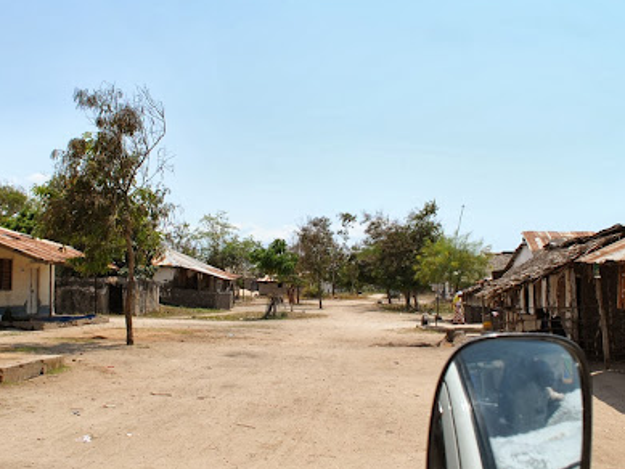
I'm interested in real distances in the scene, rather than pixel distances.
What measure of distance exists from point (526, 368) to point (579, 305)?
17117 mm

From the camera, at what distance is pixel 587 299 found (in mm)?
18174

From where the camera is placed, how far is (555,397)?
214 centimetres

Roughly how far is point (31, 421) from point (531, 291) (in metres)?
18.8

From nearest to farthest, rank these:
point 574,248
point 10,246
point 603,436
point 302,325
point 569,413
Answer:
1. point 569,413
2. point 603,436
3. point 574,248
4. point 10,246
5. point 302,325

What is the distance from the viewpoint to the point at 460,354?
229 centimetres

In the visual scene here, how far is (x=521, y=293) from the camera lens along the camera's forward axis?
2551cm

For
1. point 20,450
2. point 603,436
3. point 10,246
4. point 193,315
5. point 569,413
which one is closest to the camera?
point 569,413

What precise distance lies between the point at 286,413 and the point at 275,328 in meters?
20.4

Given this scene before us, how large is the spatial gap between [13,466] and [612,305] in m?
14.5

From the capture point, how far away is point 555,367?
2188 mm

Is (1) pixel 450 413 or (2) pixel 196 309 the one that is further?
(2) pixel 196 309

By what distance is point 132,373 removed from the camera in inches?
554

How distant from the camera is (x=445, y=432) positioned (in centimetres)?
214

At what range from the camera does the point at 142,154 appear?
1986 centimetres

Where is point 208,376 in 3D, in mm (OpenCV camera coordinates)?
(-2024, 2748, 13786)

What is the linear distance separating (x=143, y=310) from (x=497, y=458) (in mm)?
38678

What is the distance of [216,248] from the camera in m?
75.2

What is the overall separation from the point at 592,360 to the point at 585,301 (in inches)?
68.8

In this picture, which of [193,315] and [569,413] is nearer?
[569,413]

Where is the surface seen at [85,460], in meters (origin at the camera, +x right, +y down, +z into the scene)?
(-2.29, 2.28, 7.16)

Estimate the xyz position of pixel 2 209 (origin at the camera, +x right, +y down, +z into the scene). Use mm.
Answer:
(-23225, -1855, 52464)

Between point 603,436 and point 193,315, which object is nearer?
point 603,436
